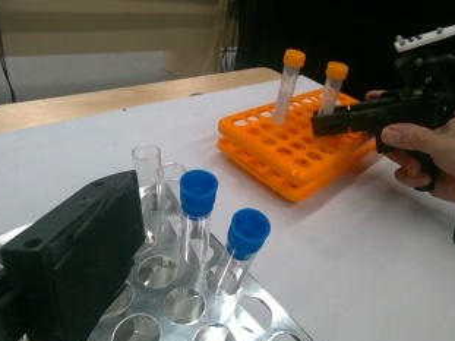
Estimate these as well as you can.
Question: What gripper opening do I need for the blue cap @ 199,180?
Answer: approx. 14 mm

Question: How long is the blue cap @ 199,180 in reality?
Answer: approx. 20 mm

